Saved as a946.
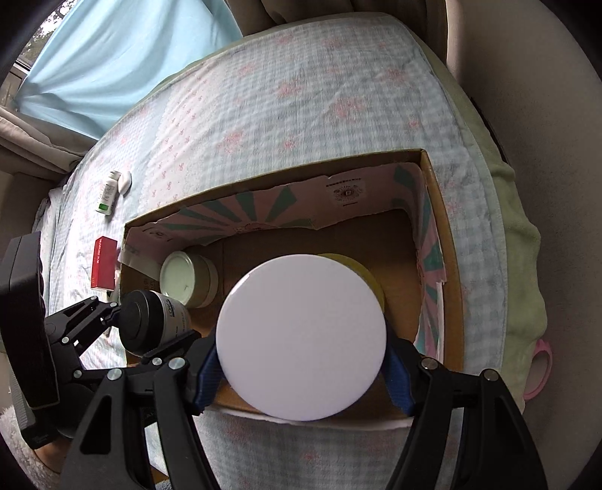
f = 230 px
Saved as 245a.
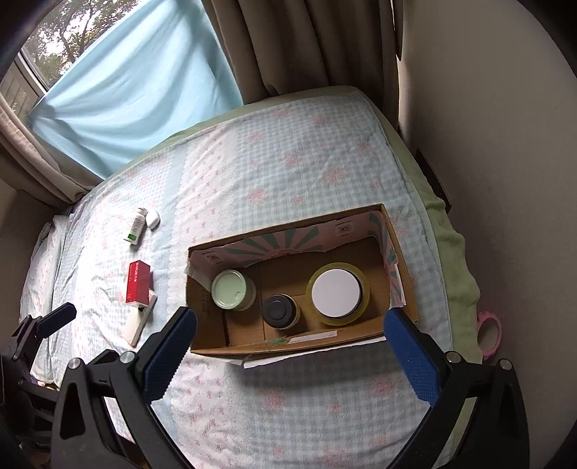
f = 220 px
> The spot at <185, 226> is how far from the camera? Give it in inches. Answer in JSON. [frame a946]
{"answer_in": 8.9}
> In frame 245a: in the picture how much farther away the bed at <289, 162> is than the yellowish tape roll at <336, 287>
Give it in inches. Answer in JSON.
{"answer_in": 7.0}
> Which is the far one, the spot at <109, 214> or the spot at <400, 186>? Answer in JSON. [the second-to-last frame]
{"answer": "spot at <109, 214>"}
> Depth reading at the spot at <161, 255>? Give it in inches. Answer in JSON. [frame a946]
{"answer_in": 10.4}
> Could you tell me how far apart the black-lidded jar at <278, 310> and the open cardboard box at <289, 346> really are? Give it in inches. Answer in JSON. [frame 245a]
{"answer_in": 3.0}
